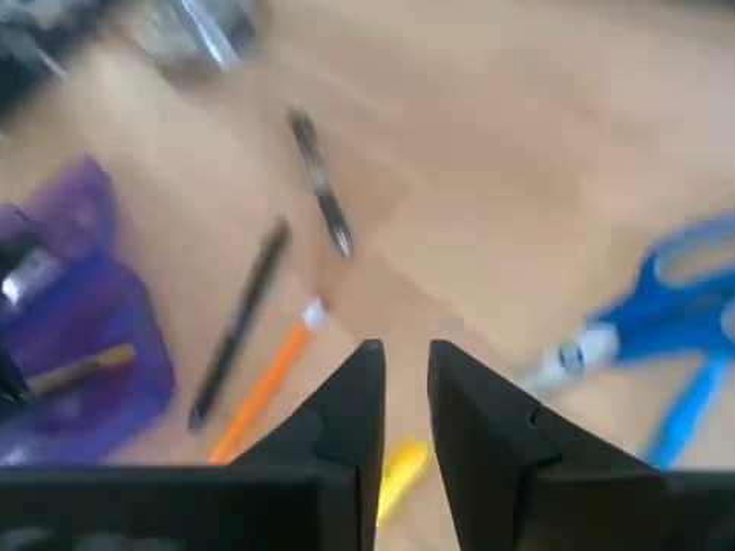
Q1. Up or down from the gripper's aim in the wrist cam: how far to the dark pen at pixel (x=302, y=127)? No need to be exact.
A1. up: 28 mm

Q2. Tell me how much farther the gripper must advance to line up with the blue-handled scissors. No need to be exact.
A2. 107 mm

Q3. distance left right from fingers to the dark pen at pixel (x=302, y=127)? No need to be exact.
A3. left: 58 mm

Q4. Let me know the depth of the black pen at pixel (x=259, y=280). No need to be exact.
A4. 327 mm

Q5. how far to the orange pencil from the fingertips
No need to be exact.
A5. 192 mm

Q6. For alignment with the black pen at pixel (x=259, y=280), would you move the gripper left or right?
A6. left

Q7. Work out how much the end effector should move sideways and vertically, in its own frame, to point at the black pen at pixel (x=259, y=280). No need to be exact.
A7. left: 81 mm, then down: 64 mm

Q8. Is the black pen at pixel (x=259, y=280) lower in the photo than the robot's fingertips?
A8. no

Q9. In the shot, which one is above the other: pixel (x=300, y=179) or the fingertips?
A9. pixel (x=300, y=179)

